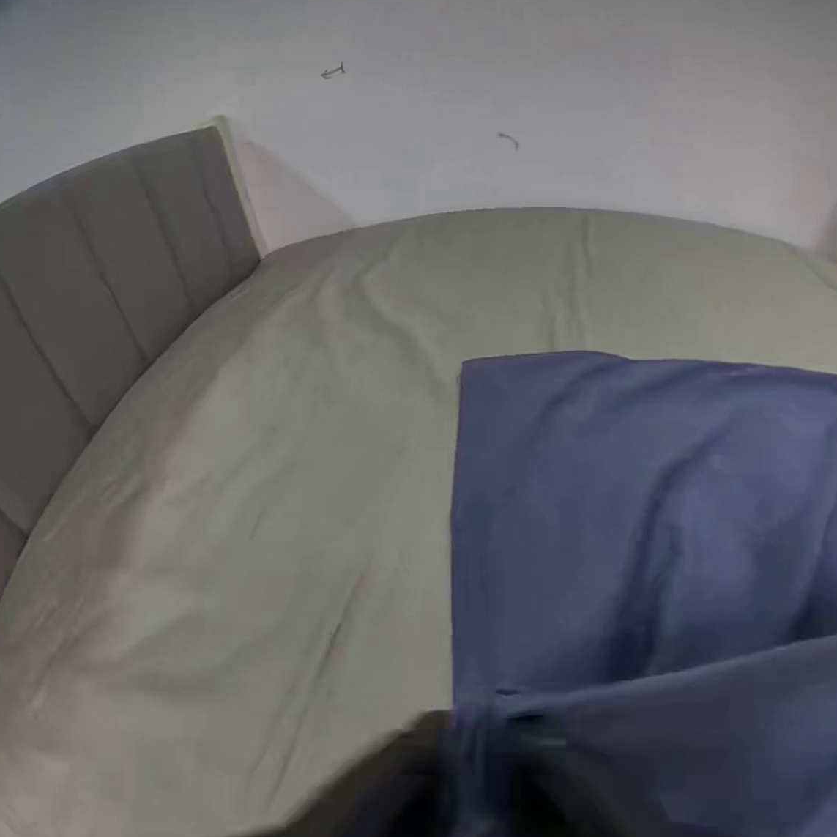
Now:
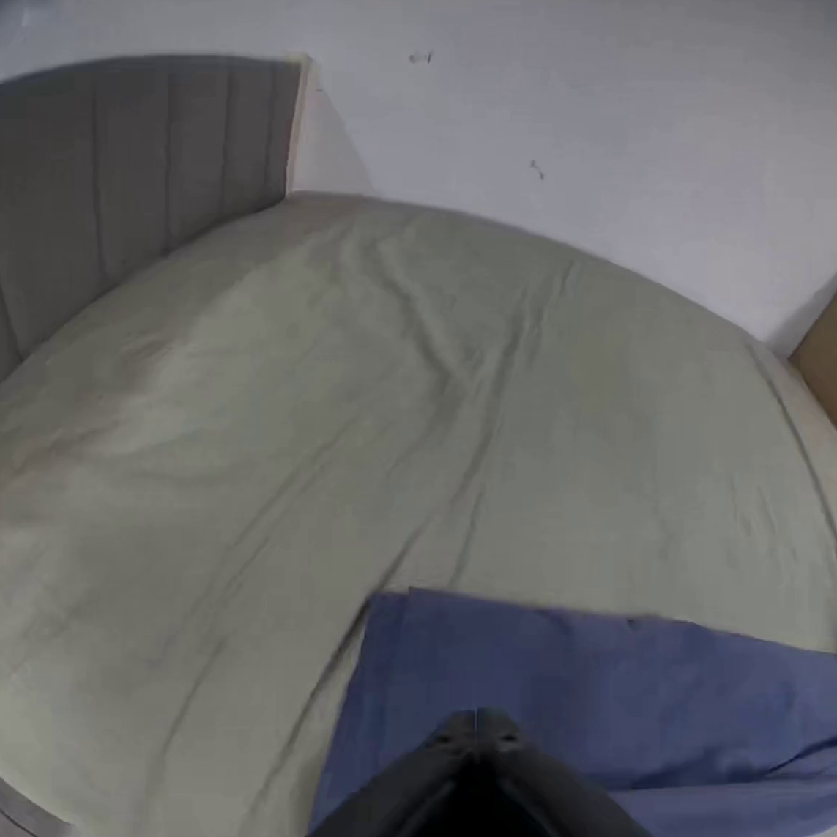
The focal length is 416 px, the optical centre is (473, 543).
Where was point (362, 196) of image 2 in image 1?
[338, 233]
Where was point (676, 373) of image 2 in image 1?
[752, 321]
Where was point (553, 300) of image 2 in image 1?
[580, 277]
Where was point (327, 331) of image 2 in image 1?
[316, 415]
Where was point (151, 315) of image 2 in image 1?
[132, 455]
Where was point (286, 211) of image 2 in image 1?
[263, 276]
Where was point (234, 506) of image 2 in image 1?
[243, 713]
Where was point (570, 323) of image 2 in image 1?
[610, 299]
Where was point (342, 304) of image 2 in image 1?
[329, 372]
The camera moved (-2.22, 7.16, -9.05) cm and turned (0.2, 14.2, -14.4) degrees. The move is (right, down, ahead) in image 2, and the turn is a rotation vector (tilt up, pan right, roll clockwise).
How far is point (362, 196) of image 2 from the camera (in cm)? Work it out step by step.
In image 1: (338, 233)
Lens distortion: too large to triangulate
Depth ≈ 75.2 cm
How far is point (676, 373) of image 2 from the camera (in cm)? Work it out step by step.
In image 1: (752, 321)
Lens distortion: too large to triangulate
Depth ≈ 52.6 cm
